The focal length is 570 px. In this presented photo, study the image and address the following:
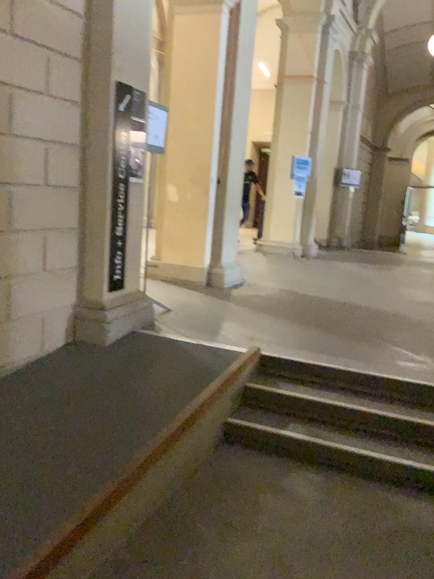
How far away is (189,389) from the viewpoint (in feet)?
11.3

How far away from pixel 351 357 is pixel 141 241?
6.16 ft

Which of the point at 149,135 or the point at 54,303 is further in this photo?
the point at 149,135

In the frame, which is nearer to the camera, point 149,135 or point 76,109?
point 76,109

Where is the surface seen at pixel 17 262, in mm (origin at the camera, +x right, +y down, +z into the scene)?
(-1238, -166, 3546)

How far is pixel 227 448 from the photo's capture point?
3.49m

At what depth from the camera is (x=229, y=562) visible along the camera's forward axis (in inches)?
95.6

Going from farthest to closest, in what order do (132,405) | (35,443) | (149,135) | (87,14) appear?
(149,135) > (87,14) > (132,405) > (35,443)

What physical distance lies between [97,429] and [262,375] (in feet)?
4.60

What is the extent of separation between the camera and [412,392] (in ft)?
12.6

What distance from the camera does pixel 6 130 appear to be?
3301 mm

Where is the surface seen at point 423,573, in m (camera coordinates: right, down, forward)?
(0.88, 1.21, 2.46)

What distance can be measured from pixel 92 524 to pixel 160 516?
0.52 meters

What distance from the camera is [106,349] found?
4.07 metres

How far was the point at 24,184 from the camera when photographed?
3.51 metres

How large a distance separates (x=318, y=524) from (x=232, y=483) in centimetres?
51

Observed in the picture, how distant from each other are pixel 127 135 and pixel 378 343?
2.51 meters

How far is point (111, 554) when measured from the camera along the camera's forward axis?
7.86 feet

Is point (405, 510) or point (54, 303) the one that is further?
point (54, 303)

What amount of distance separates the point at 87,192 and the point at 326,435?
2.33 metres

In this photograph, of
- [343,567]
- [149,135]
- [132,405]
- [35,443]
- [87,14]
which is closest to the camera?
[343,567]

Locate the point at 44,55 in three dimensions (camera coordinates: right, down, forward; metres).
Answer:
(-1.07, -1.44, 3.53)

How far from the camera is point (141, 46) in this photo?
4158 millimetres
